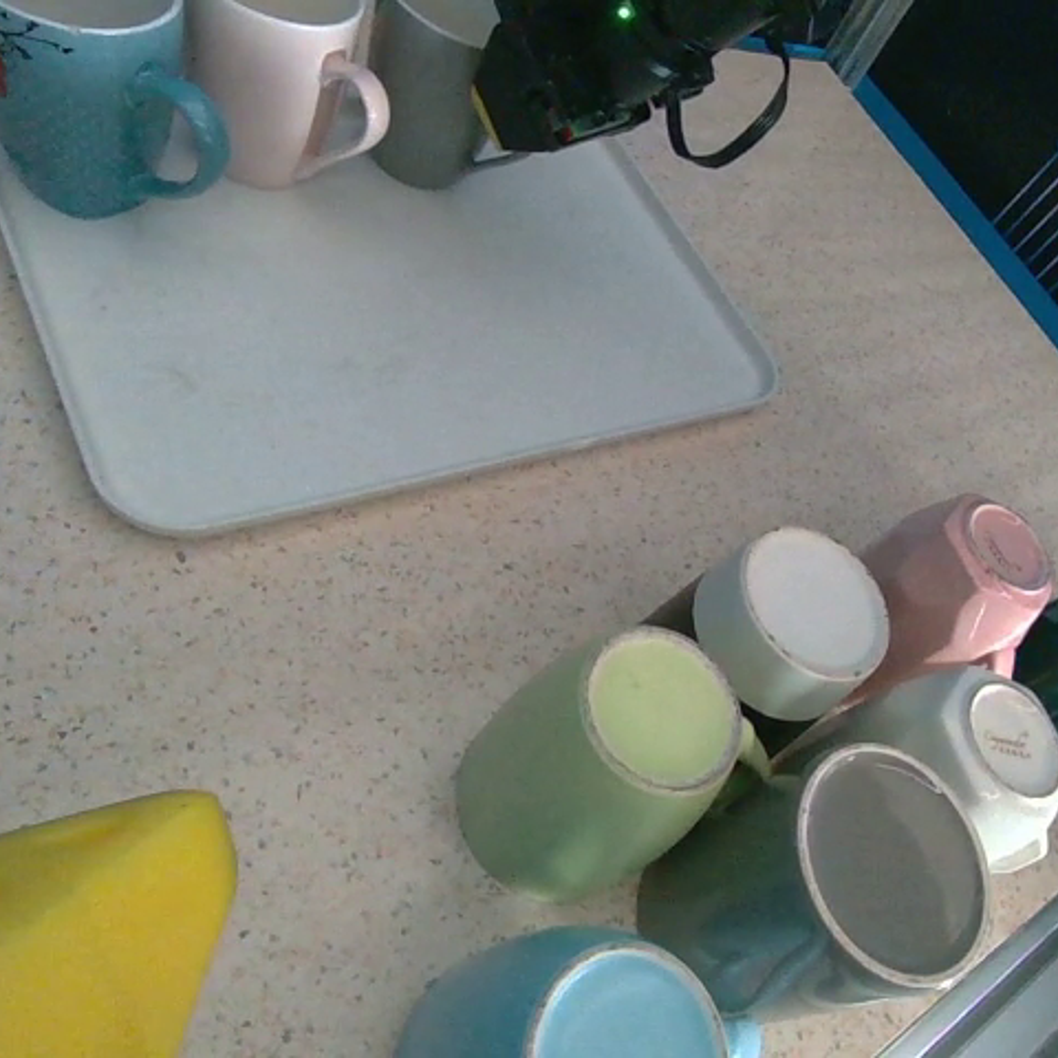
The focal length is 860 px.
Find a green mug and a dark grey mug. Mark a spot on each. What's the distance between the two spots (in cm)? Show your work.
Green mug: pixel (609, 754), depth ≈ 25.9 cm
Dark grey mug: pixel (834, 891), depth ≈ 25.4 cm
Offset in the image plane ≈ 7.8 cm
Depth offset = 25.9 - 25.4 = 0.5 cm
Straight-line distance = sqrt(offset in the image plane^2 + depth offset^2) = sqrt(7.8^2 + 0.5^2) = 7.8 cm
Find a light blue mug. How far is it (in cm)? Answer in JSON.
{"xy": [80, 82], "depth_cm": 33.4}
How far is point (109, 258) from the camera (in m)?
0.39
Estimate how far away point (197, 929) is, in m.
0.09
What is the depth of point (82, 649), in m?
0.31
